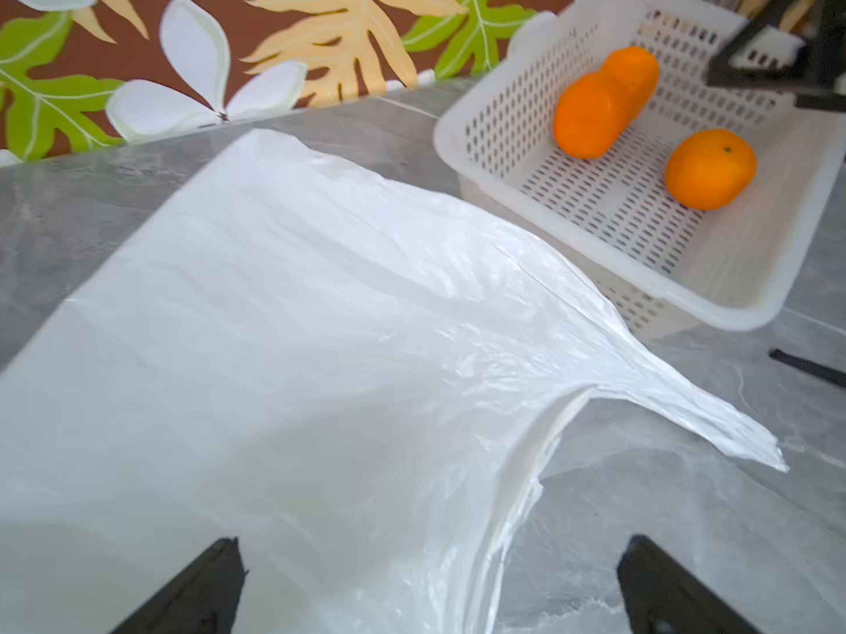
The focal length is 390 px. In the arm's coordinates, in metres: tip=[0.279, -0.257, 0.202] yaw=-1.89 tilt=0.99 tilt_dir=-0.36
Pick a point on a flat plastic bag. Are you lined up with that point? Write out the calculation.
Flat plastic bag: at (268, 359)
Where the gripper would land if lowered straight down: (415, 570)
Error right in the image ≈ -0.097 m
Error up in the image ≈ 0.113 m
Image right, in the arm's axes = (cos(yaw), sin(yaw)) = (cos(-1.89), sin(-1.89)) = (-0.314, -0.949)
Image up, in the arm's axes = (-sin(yaw), cos(yaw)) = (0.949, -0.314)
Move = error right * image right + error up * image up = -0.097 * (-0.314, -0.949) + 0.113 * (0.949, -0.314) = (0.138, 0.057) m
Target = tip + move = (0.279, -0.257) + (0.138, 0.057) = (0.417, -0.200) m
Length of the move = sqrt(0.138^2 + 0.057^2) = 0.149 m
Lined up (within 0.02 m)? 0.149 >= 0.02, so no
